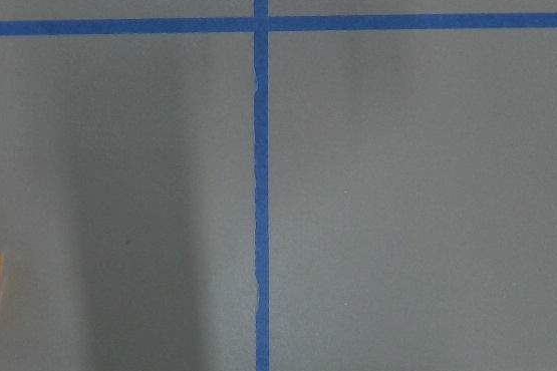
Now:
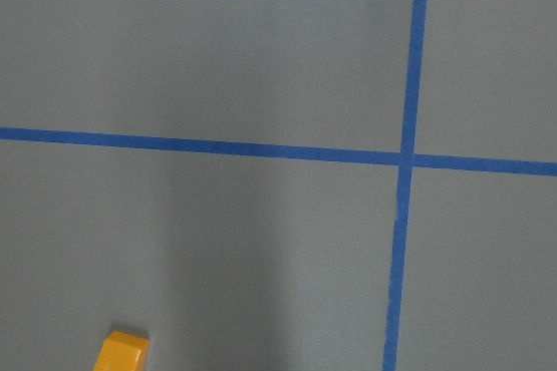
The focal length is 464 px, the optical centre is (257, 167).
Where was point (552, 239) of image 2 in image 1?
[419, 97]
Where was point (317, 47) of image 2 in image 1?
out of view
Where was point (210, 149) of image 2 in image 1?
[42, 31]
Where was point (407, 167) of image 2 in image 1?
[263, 33]
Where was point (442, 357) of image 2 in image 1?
[316, 236]
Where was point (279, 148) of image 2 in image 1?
[120, 23]
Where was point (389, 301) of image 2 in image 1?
[257, 182]
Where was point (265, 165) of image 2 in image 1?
[107, 44]
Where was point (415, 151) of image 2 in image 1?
[269, 14]
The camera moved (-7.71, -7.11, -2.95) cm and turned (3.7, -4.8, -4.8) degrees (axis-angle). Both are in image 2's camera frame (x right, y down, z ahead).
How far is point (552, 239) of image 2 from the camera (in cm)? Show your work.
Same point in image 1: (419, 97)
Lens distortion: small
Without the rotation = (419, 97) rotated by (-3.7, 4.8, 4.8) degrees = (467, 141)
Shift in y = 141 - 239 = -98 px
Pixels from centre = 141 - 167 = -26 px
Depth = (focal length · move down - pixels from centre · move ahead) / shift = (464 · (-7.11) - (-26) · (-2.95)) / (-98) = (-3299.04 - 76.7) / (-98) = -3375.74 / (-98) = 34.4 cm
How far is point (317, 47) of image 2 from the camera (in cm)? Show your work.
Same point in image 1: out of view, so can't triangulate
Estimated depth ≈ 35.9 cm
